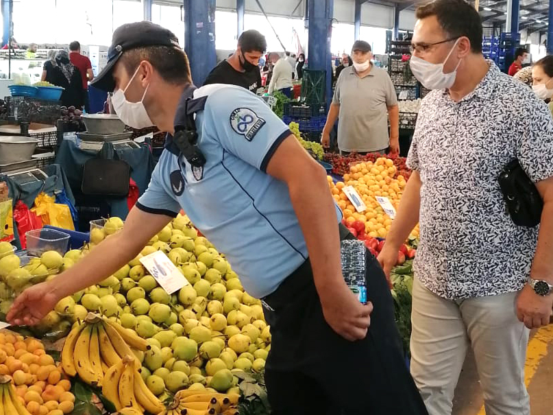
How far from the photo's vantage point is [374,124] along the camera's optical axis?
670 cm

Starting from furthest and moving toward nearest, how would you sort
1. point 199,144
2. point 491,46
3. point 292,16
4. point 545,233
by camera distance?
1. point 292,16
2. point 491,46
3. point 545,233
4. point 199,144

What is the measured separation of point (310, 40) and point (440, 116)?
329 inches

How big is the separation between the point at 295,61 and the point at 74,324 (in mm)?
20495

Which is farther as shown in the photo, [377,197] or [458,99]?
[377,197]

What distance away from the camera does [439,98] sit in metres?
2.64

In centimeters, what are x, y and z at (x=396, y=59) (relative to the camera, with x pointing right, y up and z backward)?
(179, 221, -1053)

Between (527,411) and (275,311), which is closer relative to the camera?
(275,311)

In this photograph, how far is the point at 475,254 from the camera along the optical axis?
2480 mm

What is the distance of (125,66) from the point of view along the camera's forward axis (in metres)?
1.88

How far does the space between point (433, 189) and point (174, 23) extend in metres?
21.9

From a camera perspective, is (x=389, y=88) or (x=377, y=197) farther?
(x=389, y=88)

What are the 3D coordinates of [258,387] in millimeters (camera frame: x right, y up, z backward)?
(-61, -615, -2386)

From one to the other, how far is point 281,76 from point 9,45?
23.2 feet

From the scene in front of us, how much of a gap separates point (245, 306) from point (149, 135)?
3.68 meters

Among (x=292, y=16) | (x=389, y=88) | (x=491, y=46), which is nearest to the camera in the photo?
(x=389, y=88)

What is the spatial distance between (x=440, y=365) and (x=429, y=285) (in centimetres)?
31

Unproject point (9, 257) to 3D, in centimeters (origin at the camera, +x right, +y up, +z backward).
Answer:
(-99, -19, -263)

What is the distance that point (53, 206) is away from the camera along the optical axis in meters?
5.11

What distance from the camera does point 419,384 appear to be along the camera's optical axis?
2683mm

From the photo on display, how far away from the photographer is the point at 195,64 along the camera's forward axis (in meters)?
7.97

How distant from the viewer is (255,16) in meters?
25.8

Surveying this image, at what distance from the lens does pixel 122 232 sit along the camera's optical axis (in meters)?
2.18
